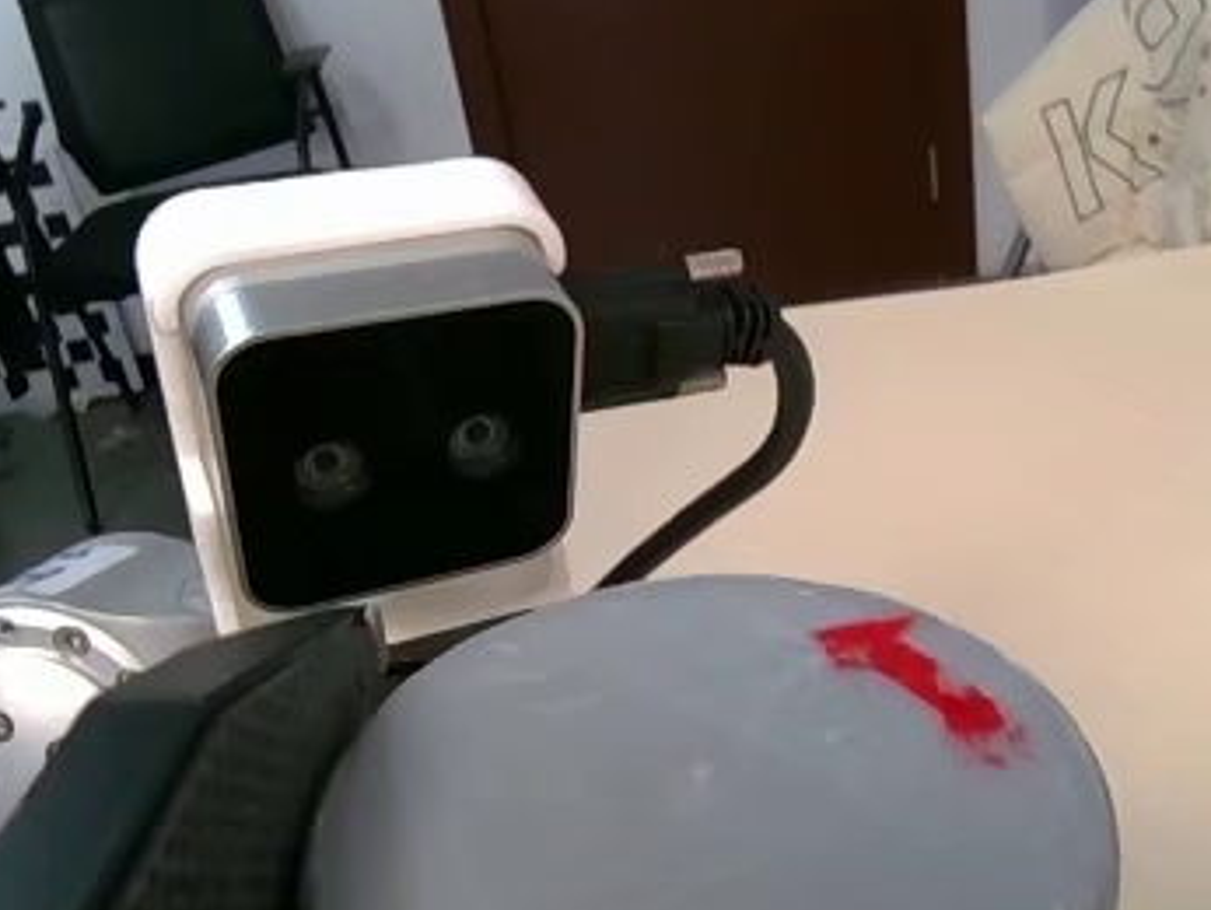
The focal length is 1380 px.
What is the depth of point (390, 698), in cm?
9.1
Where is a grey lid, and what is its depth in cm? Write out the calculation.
Location: (712, 894)
Edge pixels: (309, 906), (1114, 906)
Apparent size = 1114 - 309 = 805 px
Real size: about 4.6 cm
Depth = focal length * real size / apparent size = 1380 * 4.6 / 805 = 7.9 cm
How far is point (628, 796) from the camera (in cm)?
8.5
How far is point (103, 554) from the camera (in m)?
0.26
